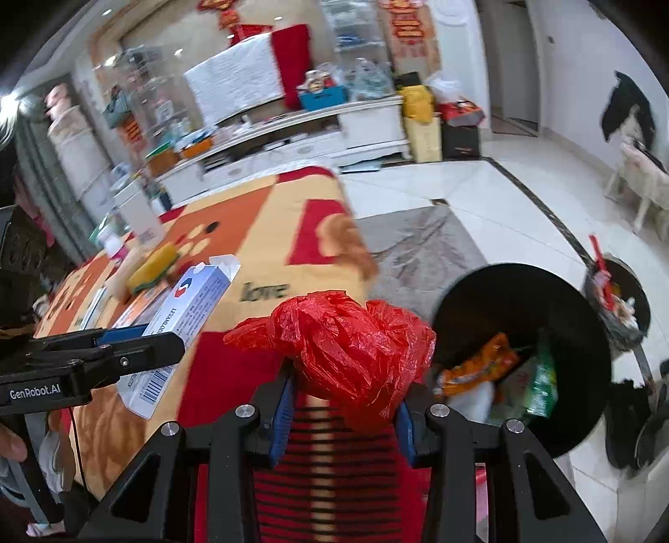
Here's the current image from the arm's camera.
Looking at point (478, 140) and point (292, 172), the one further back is point (478, 140).
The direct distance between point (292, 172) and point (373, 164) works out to 1.32 meters.
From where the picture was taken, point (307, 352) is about 0.09 meters away.
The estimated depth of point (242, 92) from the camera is 1.43 meters.
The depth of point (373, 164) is 1.57 meters.
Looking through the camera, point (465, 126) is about 1.32 meters away.
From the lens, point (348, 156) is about 1.57 meters away.
